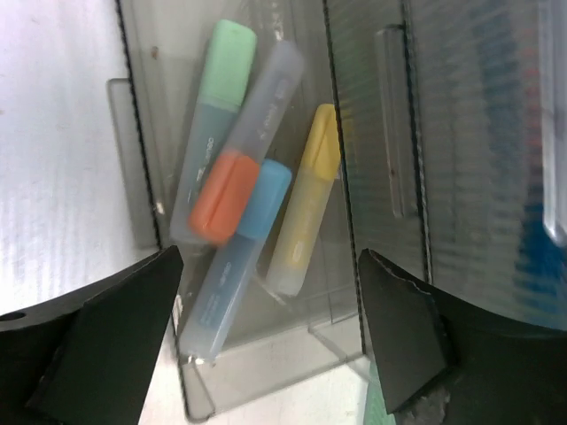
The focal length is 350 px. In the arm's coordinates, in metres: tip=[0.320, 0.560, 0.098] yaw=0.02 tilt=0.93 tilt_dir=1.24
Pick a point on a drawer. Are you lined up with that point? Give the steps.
Drawer: pixel (267, 354)
Going straight down, the gripper lands at: (237, 245)
Gap right in the picture ~ 0.028 m
Gap up in the picture ~ -0.077 m
Picture right, in the arm's axes = (cos(yaw), sin(yaw)) = (cos(0.02), sin(0.02)) = (1.000, 0.020)
Picture up, in the arm's axes = (-sin(yaw), cos(yaw)) = (-0.020, 1.000)
Move = gap right * picture right + gap up * picture up = 0.028 * (1.000, 0.020) + (-0.077) * (-0.020, 1.000) = (0.030, -0.076) m
Target = tip + move = (0.320, 0.560) + (0.030, -0.076) = (0.350, 0.484) m
Distance to move = sqrt(0.030**2 + (-0.076)**2) = 0.082 m
Lined up (within 0.02 m)? 0.082 >= 0.02, so no
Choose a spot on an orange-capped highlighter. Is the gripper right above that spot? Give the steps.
Orange-capped highlighter: pixel (226, 190)
Going straight down, the gripper lands at: (237, 245)
Gap right in the picture ~ -0.012 m
Gap up in the picture ~ 0.029 m
Picture right, in the arm's axes = (cos(yaw), sin(yaw)) = (cos(0.02), sin(0.02)) = (1.000, 0.020)
Picture up, in the arm's axes = (-sin(yaw), cos(yaw)) = (-0.020, 1.000)
Move = gap right * picture right + gap up * picture up = -0.012 * (1.000, 0.020) + 0.029 * (-0.020, 1.000) = (-0.013, 0.029) m
Target = tip + move = (0.320, 0.560) + (-0.013, 0.029) = (0.307, 0.589) m
Distance to move = sqrt((-0.013)**2 + 0.029**2) = 0.032 m
Lined up (within 0.02 m)? 0.032 >= 0.02, so no
